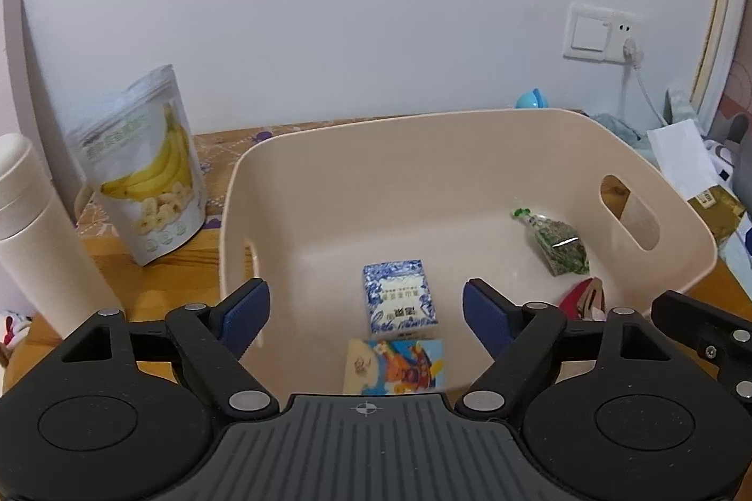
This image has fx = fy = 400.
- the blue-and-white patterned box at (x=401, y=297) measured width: 4.7 centimetres.
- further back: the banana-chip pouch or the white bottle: The banana-chip pouch.
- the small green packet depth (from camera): 31.0 centimetres.
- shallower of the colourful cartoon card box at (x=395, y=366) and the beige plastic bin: The colourful cartoon card box.
